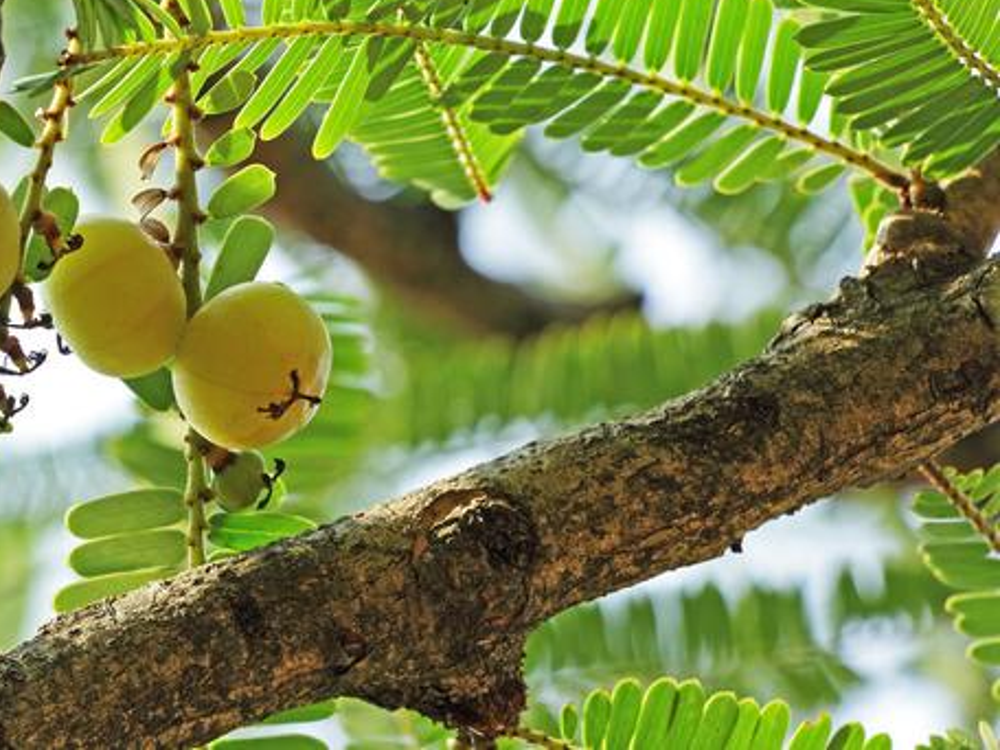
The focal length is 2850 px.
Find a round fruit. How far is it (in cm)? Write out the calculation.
Pixel: (253, 365)
Edge pixels: (209, 439), (294, 294)
Size in the image = sqrt((294 - 209)^2 + (439 - 294)^2) = 168 px
Real size: about 2.3 cm
Distance = focal length * real size / size in the image = 2850 * 2.3 / 168 = 39.0 cm
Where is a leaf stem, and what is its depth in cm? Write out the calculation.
Pixel: (536, 53)
Edge pixels: (82, 53), (904, 178)
Size in the image = sqrt((904 - 82)^2 + (178 - 53)^2) = 831 px
Real size: about 12.8 cm
Distance = focal length * real size / size in the image = 2850 * 12.8 / 831 = 43.9 cm
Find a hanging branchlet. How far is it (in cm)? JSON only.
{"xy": [183, 200], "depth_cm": 39.7}
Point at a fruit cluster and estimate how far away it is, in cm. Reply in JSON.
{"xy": [130, 325], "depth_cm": 38.0}
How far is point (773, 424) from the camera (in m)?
0.38
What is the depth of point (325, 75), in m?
0.41
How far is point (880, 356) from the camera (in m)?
0.39
